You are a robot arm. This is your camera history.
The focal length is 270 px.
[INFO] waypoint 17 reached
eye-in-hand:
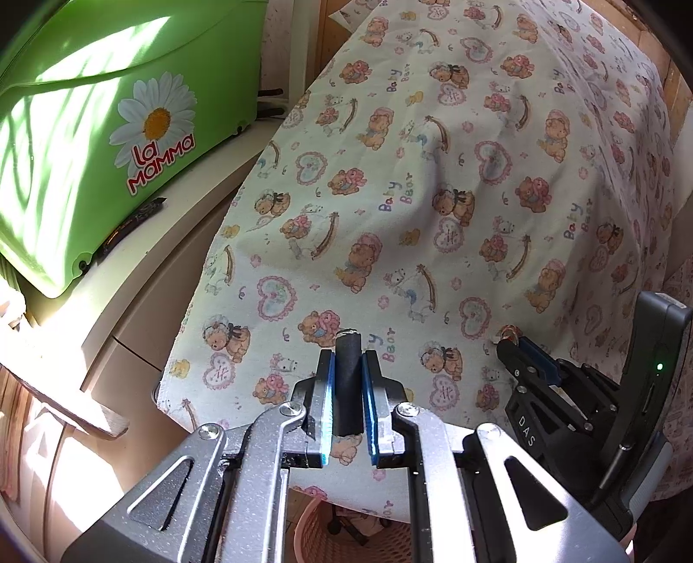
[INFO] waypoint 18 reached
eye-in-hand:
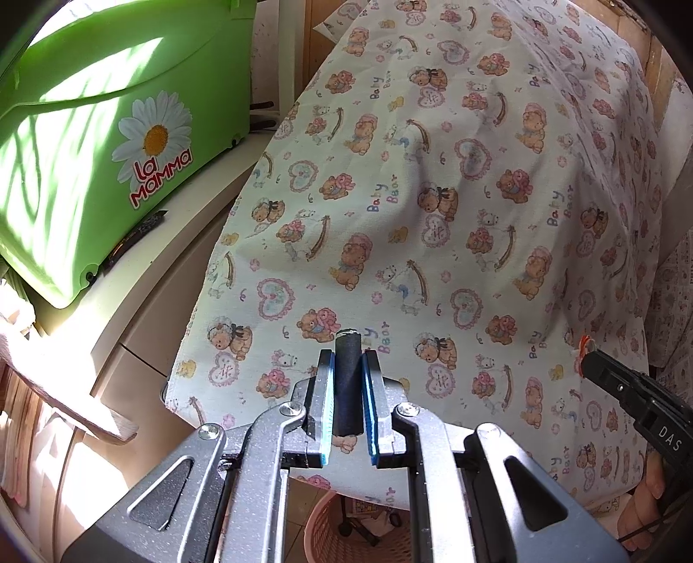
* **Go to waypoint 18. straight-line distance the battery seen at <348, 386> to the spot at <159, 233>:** 26.1 cm
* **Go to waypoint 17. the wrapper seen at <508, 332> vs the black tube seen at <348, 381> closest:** The black tube
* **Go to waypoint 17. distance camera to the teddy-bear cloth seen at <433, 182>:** 18.7 cm
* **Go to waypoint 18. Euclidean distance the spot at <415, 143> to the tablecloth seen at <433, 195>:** 4.7 cm
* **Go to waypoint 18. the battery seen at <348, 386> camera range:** 10.8 cm
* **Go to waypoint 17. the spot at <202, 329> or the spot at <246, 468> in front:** The spot at <246, 468>
